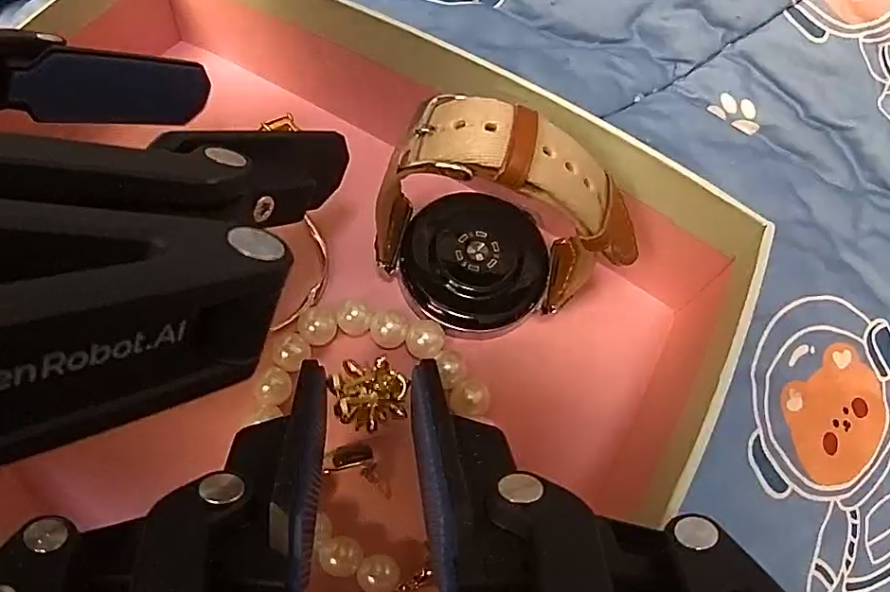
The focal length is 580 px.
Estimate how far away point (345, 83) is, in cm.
16.8
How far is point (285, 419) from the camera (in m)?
0.101
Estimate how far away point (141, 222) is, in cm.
6.3
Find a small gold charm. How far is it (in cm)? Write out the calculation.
Location: (368, 394)
Opposite edges: (367, 368), (371, 432)
Size in the image = sqrt((371 - 367)^2 + (432 - 368)^2) = 64 px
True size ≈ 1.6 cm
Depth = focal length * true size / size in the image = 580 * 1.6 / 64 = 14.5 cm
